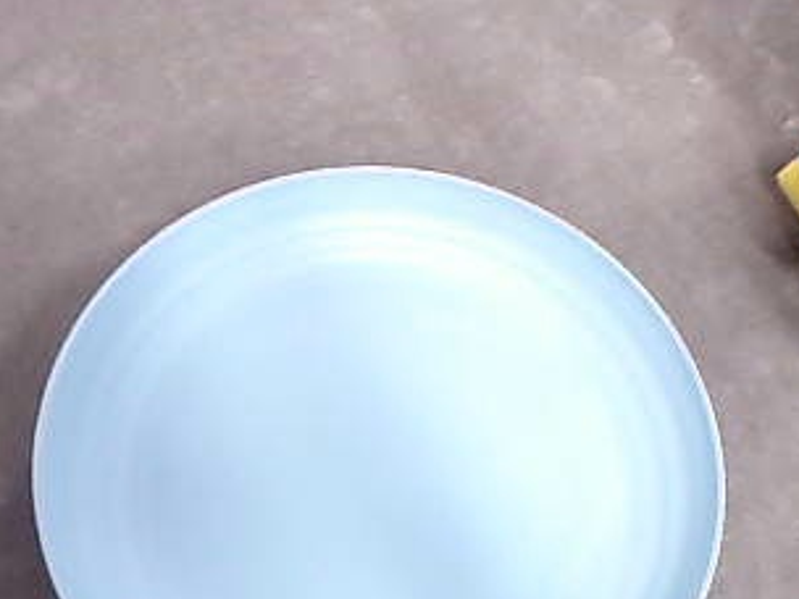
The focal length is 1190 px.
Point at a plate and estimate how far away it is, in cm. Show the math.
Position in the image: (379, 479)
Endpoints: (32, 484), (724, 484)
Size in the image = 724 - 32 = 692 px
True size: about 20.1 cm
Depth = focal length * true size / size in the image = 1190 * 20.1 / 692 = 34.6 cm
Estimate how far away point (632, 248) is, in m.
0.428
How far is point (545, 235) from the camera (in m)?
0.399
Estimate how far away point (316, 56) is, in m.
0.445
